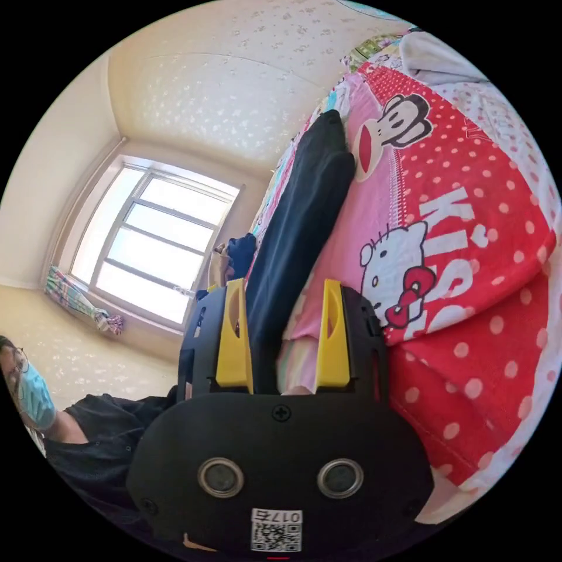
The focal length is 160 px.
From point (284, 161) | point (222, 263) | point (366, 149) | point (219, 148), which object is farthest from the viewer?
point (219, 148)

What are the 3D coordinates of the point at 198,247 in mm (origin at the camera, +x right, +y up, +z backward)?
(-1019, 479, -1844)

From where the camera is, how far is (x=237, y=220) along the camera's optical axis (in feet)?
5.923

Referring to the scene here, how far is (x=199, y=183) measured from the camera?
180.8cm

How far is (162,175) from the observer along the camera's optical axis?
5.283 feet

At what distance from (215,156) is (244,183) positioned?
559mm

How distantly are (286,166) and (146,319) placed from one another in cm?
207.6

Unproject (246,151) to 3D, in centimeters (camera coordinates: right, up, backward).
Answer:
(-39.7, 157.8, -151.5)

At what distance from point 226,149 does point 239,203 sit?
726 millimetres

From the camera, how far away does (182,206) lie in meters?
1.781

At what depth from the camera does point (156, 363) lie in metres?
1.303

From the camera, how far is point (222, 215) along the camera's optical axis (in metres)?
1.982

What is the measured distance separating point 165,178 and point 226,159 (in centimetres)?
91.2

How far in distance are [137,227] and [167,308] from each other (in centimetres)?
111.7

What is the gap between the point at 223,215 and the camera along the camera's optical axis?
1.895 meters

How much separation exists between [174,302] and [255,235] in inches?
55.29

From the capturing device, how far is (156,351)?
1.434 m

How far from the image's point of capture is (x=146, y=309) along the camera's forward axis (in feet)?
5.019

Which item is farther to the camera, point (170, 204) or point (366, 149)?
point (170, 204)

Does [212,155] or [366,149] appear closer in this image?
[366,149]

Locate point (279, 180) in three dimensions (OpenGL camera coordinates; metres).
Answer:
(-0.007, 0.695, -0.952)

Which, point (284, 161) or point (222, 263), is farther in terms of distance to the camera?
point (284, 161)

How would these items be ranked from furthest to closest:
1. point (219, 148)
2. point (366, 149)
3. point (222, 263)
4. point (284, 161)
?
point (219, 148) > point (284, 161) > point (222, 263) > point (366, 149)
